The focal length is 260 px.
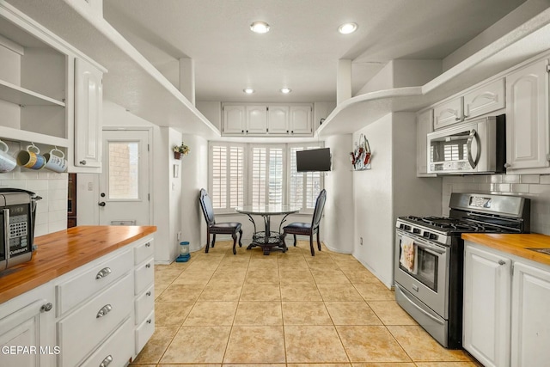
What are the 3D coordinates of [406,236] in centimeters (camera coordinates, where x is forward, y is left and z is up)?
(255, -127, -51)

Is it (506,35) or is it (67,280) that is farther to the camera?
(506,35)

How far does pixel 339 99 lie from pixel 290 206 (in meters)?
2.72

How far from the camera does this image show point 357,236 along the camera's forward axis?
174 inches

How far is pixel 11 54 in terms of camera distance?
1.59 meters

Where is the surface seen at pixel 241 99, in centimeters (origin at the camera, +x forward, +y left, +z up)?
(477, 60, 152)

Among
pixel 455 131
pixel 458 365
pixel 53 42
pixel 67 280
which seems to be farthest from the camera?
pixel 455 131

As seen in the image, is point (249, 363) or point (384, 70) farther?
point (384, 70)

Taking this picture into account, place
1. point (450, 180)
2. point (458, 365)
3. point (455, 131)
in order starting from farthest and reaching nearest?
point (450, 180)
point (455, 131)
point (458, 365)

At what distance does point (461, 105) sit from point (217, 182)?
4274 mm

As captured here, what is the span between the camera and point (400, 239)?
265 centimetres

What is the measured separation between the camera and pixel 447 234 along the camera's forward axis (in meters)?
2.03

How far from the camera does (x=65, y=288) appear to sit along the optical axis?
4.05 ft

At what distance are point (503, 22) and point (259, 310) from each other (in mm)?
3393

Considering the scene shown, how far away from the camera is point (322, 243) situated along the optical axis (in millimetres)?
5340

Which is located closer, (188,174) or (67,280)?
(67,280)

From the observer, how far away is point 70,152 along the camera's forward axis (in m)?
1.70

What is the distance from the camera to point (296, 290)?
3123mm

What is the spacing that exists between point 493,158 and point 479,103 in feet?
1.66

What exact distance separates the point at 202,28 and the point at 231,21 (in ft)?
1.05

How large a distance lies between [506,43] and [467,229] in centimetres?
130

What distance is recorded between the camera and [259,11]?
2172 mm

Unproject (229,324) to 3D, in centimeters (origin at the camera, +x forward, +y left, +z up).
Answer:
(238, 41, -127)
